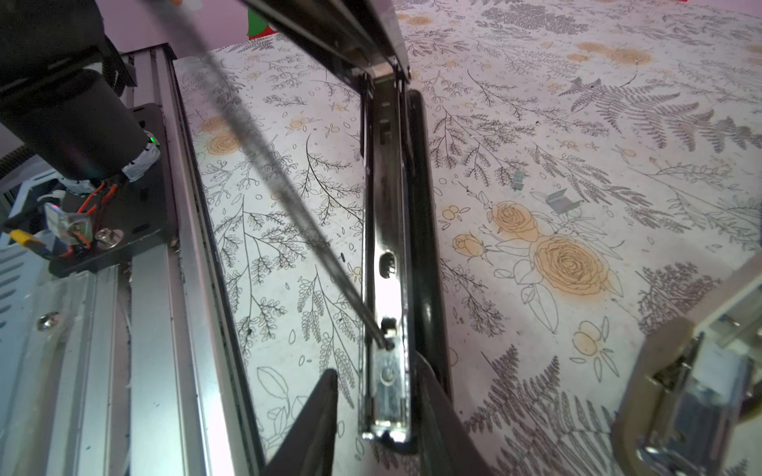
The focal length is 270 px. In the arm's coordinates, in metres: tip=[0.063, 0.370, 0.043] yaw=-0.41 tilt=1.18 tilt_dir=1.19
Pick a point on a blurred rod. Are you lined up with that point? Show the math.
Blurred rod: pixel (268, 165)
Going straight down, the gripper lands at: (373, 383)
Gap right in the image ≈ -0.093 m
Gap up in the image ≈ 0.169 m
Image right, in the arm's axes = (cos(yaw), sin(yaw)) = (cos(-0.41), sin(-0.41)) = (0.917, -0.399)
Image up, in the arm's axes = (-sin(yaw), cos(yaw)) = (0.399, 0.917)
Move = gap right × image right + gap up × image up = -0.093 × (0.917, -0.399) + 0.169 × (0.399, 0.917) = (-0.018, 0.192) m
New position = tip + move = (0.063, 0.370) + (-0.018, 0.192) = (0.045, 0.562) m
Distance to move = √((-0.018)² + 0.192²) = 0.193 m
Lined up (within 0.02 m)? 0.193 ≥ 0.02, so no
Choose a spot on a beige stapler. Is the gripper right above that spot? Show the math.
Beige stapler: pixel (680, 392)
Going straight down, the gripper lands at: (373, 383)
Gap right in the image ≈ 0.117 m
Gap up in the image ≈ -0.001 m
Image right, in the arm's axes = (cos(yaw), sin(yaw)) = (cos(-0.41), sin(-0.41)) = (0.917, -0.399)
Image up, in the arm's axes = (-sin(yaw), cos(yaw)) = (0.399, 0.917)
Move = gap right × image right + gap up × image up = 0.117 × (0.917, -0.399) + (-0.001) × (0.399, 0.917) = (0.107, -0.048) m
New position = tip + move = (0.063, 0.370) + (0.107, -0.048) = (0.170, 0.322) m
Distance to move = √(0.107² + (-0.048)²) = 0.117 m
Lined up (within 0.02 m)? 0.117 ≥ 0.02, so no
